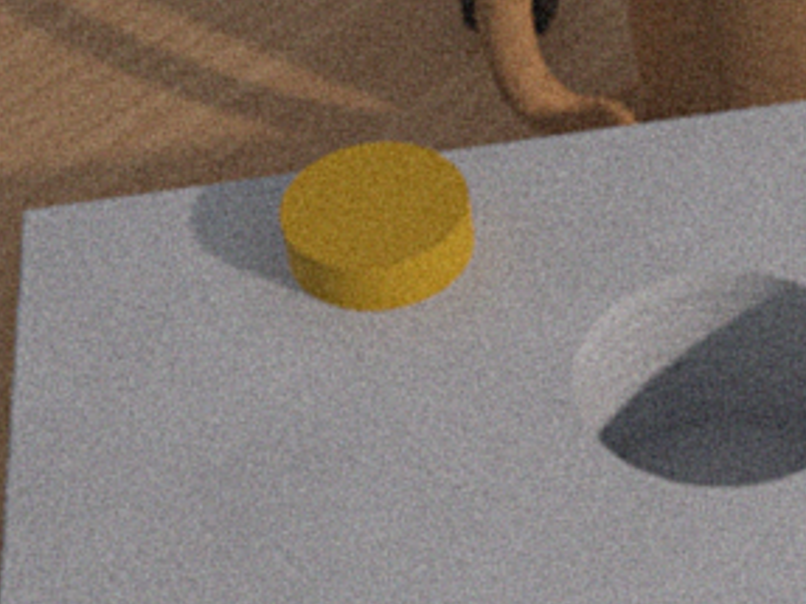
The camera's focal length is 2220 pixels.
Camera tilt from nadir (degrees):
47
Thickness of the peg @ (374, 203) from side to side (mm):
28
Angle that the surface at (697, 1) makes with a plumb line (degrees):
2
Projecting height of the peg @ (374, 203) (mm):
9
